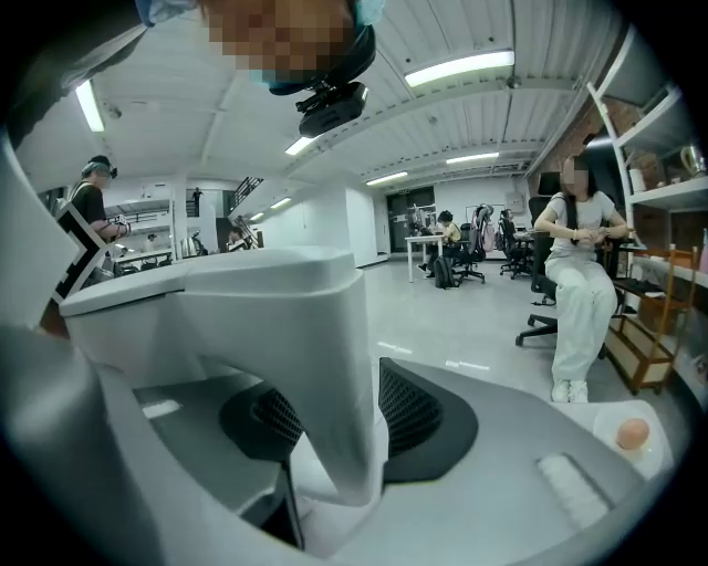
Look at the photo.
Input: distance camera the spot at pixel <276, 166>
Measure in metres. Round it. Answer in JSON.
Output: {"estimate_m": 3.3}
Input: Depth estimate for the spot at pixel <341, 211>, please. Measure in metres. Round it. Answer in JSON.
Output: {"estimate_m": 4.3}
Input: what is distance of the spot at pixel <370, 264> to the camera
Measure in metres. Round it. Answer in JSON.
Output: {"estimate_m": 5.0}
